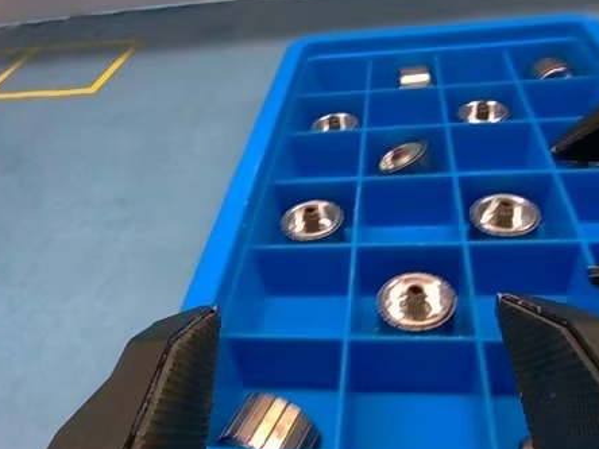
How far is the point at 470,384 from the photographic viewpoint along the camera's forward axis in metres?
0.205

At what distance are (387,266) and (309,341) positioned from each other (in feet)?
0.197

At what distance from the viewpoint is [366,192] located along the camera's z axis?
285mm

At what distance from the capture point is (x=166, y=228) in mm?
336

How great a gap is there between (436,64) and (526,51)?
64 mm

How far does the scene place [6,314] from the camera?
0.295m

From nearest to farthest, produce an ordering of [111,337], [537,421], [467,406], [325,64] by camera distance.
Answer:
[537,421] → [467,406] → [111,337] → [325,64]

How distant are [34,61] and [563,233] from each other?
602 mm

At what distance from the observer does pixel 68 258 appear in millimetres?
326

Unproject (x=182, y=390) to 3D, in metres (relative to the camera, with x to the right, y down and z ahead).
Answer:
(-0.018, 0.025, 0.080)

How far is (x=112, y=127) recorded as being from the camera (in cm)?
46.1

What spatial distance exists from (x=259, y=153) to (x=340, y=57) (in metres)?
0.155

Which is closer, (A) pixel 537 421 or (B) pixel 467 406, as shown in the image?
(A) pixel 537 421

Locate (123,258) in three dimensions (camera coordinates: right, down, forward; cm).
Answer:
(-10.5, 2.0, 31.9)

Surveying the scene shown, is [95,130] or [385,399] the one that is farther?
[95,130]

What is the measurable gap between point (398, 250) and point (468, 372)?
62 millimetres

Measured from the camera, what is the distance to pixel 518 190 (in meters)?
0.272

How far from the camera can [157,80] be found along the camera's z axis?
0.525 m

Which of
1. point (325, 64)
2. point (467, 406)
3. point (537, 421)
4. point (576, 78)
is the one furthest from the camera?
point (325, 64)

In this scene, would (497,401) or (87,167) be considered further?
(87,167)

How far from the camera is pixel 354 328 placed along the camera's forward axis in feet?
0.710

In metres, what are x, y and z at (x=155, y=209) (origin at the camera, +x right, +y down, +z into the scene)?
(-0.095, -0.010, 0.355)

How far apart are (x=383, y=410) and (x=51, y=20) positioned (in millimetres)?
725
